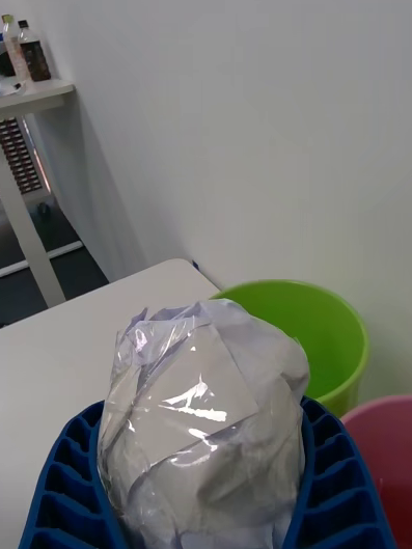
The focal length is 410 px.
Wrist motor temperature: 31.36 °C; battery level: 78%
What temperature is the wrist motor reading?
The wrist motor temperature is 31.36 °C.
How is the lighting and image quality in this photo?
The light is even and fairly soft, with bright glare on the shiny wrapping and a slightly soft, low-detail image.
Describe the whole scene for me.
A blue ribbed gripper holds a crumpled whitish bundle with shiny clear tape or plastic over it. Behind it are a white table, a lime green bin and part of a pink bin beside a plain pale wall. In the upper left, a couple of bottles stand on another white surface.
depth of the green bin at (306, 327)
44.0cm
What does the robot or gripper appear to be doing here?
It seems to be holding a crumpled bundle, probably to drop it into one of the bins.
